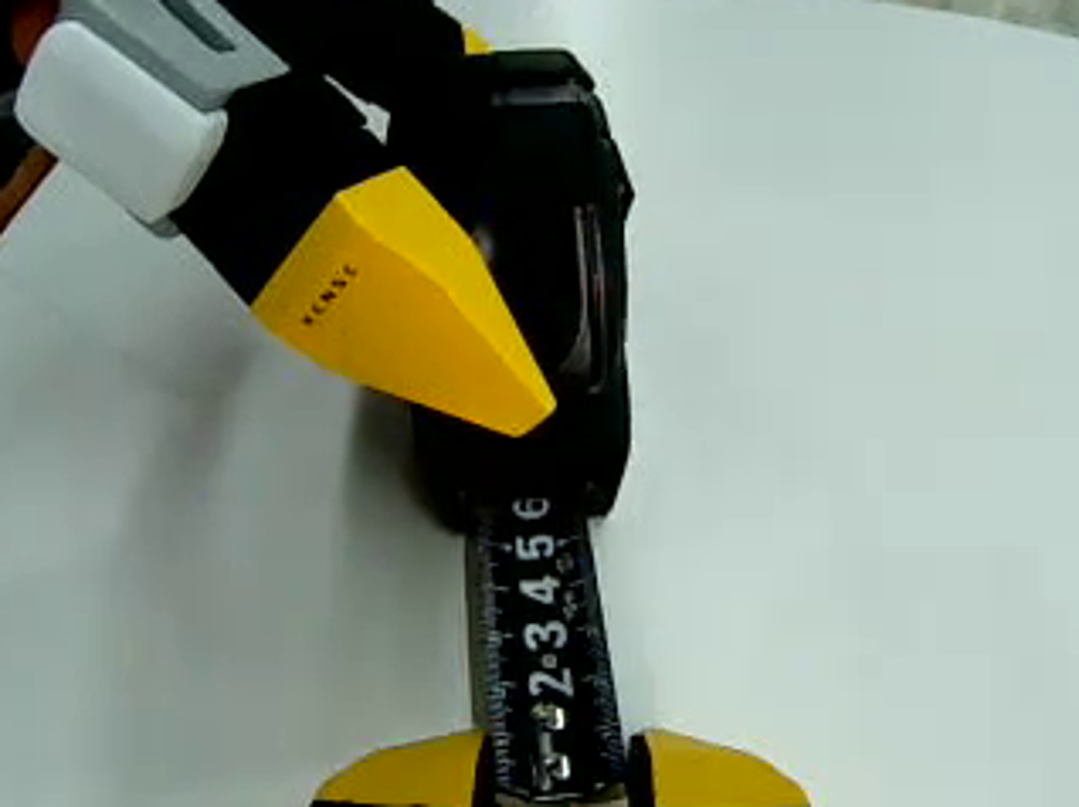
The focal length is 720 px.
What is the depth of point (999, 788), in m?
0.112
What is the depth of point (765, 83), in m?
0.325
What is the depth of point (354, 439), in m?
0.177
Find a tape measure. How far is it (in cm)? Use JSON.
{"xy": [544, 686], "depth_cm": 11.5}
